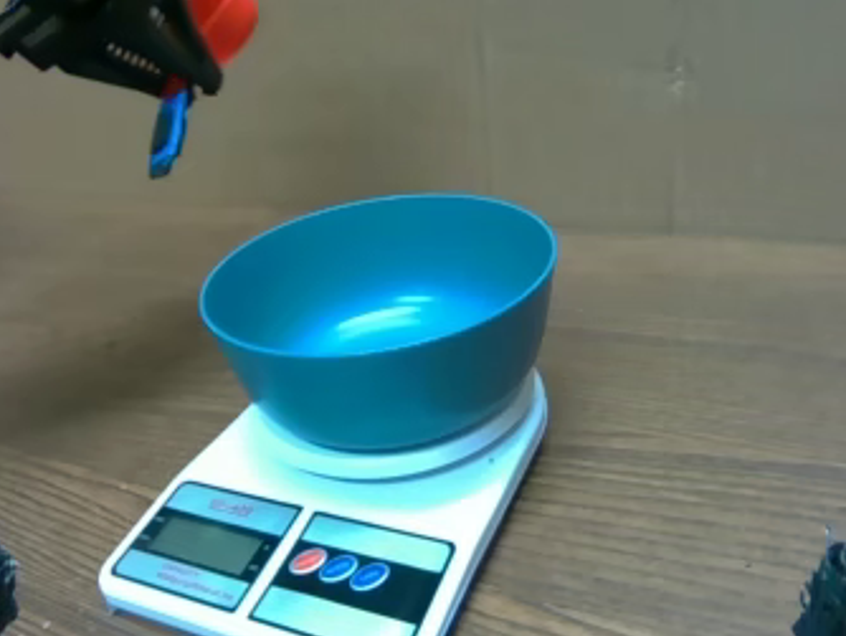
Query: From the camera's point of view, which is nearer: the white scale or the blue bowl?
Result: white scale
Query: How wide does the blue bowl measure (centimeters)?
Result: 15.4
